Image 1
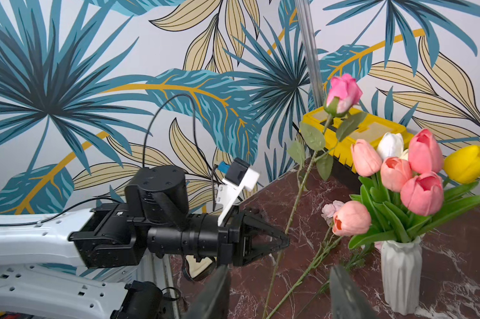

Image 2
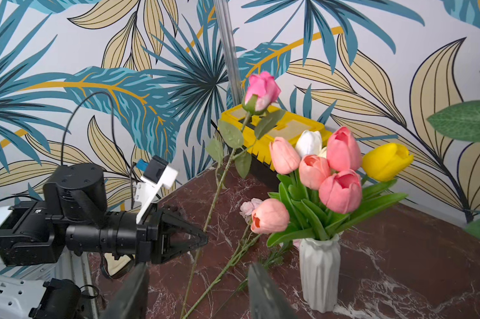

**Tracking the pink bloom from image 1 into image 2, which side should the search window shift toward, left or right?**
Left

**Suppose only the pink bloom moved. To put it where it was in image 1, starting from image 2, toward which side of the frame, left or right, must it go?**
Right

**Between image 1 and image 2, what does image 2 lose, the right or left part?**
Left

